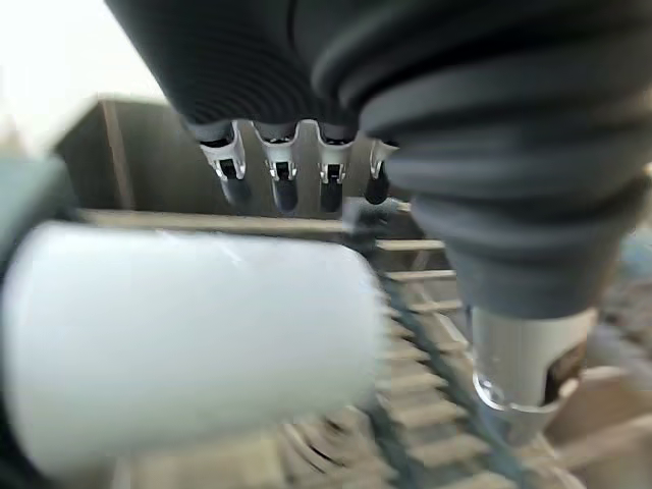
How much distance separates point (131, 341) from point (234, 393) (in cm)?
2.8

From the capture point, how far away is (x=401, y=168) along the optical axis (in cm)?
6.8

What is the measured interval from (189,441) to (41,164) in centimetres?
13.3

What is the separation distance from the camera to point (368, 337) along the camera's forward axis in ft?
0.305

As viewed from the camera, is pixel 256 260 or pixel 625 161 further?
pixel 256 260

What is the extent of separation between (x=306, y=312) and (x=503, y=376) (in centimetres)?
5.3

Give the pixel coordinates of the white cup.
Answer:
(195, 337)

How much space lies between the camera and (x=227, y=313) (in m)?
0.082

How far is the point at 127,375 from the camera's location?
7.4 centimetres

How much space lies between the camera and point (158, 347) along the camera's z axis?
7.7cm

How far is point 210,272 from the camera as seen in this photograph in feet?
0.279

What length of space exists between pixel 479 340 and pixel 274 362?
0.053m

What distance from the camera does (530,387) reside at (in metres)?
0.079

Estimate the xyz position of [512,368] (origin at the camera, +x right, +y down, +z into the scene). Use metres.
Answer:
(0.043, 0.026, 0.077)

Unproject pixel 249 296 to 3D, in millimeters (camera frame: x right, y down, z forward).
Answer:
(-23, 9, 85)

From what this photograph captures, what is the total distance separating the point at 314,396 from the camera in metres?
0.090

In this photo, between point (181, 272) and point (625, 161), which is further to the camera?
point (181, 272)
